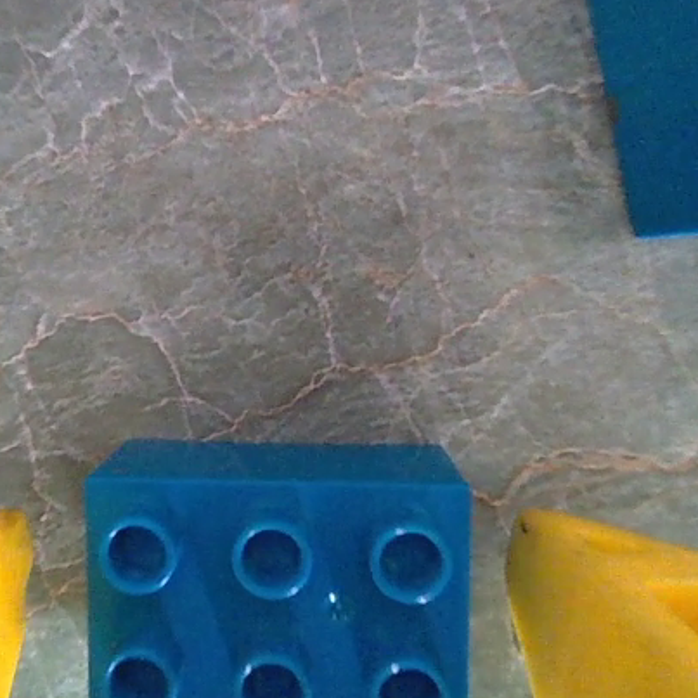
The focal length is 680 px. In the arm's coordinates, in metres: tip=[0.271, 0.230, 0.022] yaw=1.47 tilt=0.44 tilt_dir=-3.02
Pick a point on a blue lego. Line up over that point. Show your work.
Blue lego: at (279, 607)
Spot straight below the gripper: (271, 543)
Offset right in the picture ≈ 0.003 m
Offset up in the picture ≈ -0.001 m
Picture right, in the arm's axes = (cos(yaw), sin(yaw)) = (cos(1.47), sin(1.47)) = (0.101, 0.995)
Picture up, in the arm's axes = (-sin(yaw), cos(yaw)) = (-0.995, 0.101)
Move = offset right × picture right + offset up × picture up = 0.003 × (0.101, 0.995) + (-0.001) × (-0.995, 0.101) = (0.001, 0.003) m
New position = tip + move = (0.271, 0.230) + (0.001, 0.003) = (0.272, 0.233) m
Distance to move = √(0.001² + 0.003²) = 0.003 m
Lined up before moving (within 0.02 m)? 0.003 < 0.02, so yes
